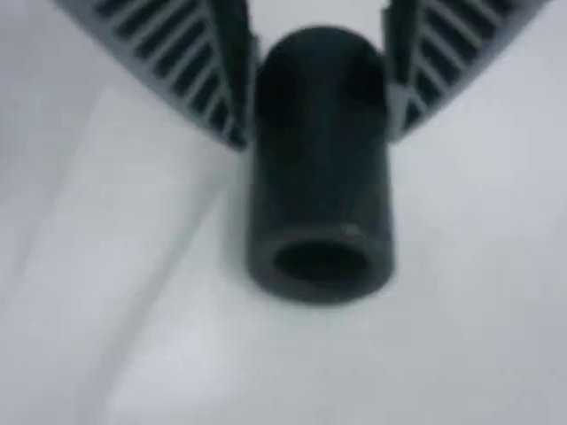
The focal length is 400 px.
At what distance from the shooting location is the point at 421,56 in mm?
80

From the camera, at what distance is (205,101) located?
92 mm

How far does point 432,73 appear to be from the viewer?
3.26 inches

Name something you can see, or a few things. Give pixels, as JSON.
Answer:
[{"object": "black sleeve", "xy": [320, 176]}]

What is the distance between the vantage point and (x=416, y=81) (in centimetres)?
8.7
